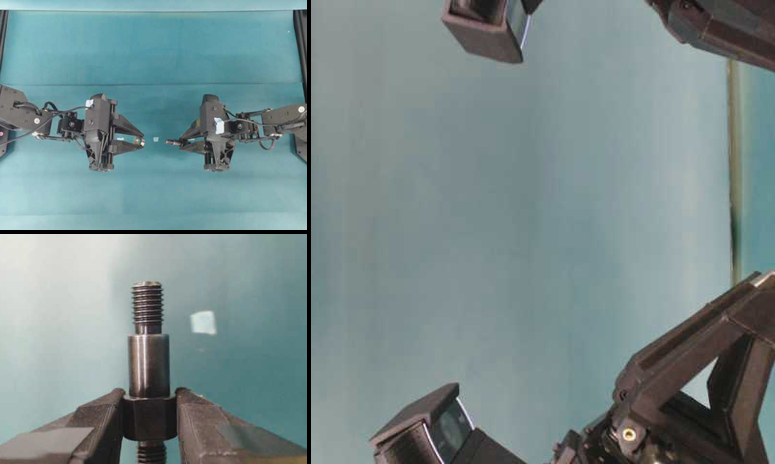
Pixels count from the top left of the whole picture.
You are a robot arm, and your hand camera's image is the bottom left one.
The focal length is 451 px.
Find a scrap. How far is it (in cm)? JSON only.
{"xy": [203, 321], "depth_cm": 24.8}
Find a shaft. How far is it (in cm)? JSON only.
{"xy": [148, 364], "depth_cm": 15.4}
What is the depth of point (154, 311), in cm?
15.5
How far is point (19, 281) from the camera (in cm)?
26.2
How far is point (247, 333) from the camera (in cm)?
24.4
